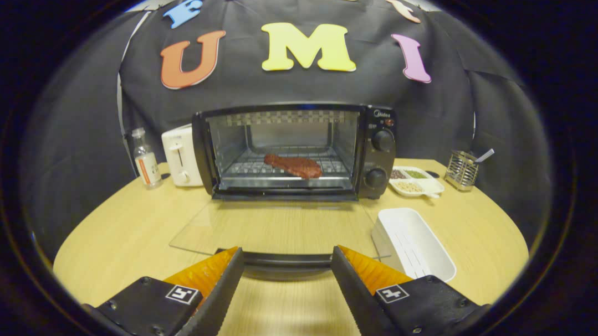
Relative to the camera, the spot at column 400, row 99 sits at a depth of 60.2 cm.
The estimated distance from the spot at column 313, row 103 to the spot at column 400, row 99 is 57.2 cm.
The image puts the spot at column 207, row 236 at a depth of 22.8 cm.
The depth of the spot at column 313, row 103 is 25.9 cm.
